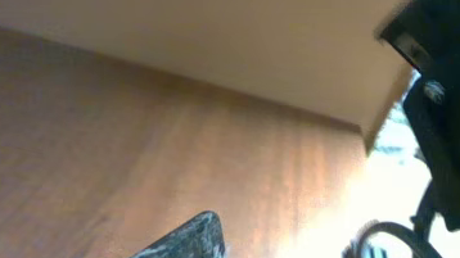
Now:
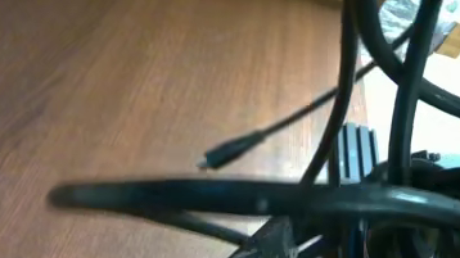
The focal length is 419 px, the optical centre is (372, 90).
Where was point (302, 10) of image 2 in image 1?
[313, 134]
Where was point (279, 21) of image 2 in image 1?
[293, 146]
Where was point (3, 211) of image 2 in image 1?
out of view
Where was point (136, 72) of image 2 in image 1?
[169, 206]
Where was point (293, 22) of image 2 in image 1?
[305, 146]
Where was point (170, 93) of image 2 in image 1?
hidden
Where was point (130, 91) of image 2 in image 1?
[164, 225]
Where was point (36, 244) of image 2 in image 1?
out of view
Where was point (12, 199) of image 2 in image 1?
out of view
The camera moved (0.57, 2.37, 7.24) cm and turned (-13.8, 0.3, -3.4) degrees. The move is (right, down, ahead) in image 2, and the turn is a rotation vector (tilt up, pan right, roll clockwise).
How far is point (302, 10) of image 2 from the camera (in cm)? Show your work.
In image 1: (313, 134)
Lens distortion: small
With the camera's turn undone = (313, 134) rotated by (13.8, -0.3, 3.4) degrees = (311, 29)
Parallax in y = 29 - 10 = 19 px
Pixels from centre = 29 - 90 = -61 px
Depth = (focal length * move down - pixels from centre * move ahead) / parallax = (419 * 2.37 - (-61) * 7.24) / 19 = (993.03 - (-441.64)) / 19 = 1434.67 / 19 = 75.5 cm
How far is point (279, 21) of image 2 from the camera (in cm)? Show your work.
In image 1: (293, 146)
Lens distortion: small
With the camera's turn undone = (293, 146) rotated by (13.8, -0.3, 3.4) degrees = (291, 40)
Parallax in y = 40 - 21 = 19 px
Pixels from centre = 40 - 90 = -50 px
Depth = (focal length * move down - pixels from centre * move ahead) / parallax = (419 * 2.37 - (-50) * 7.24) / 19 = (993.03 - (-362)) / 19 = 1355.03 / 19 = 71.3 cm
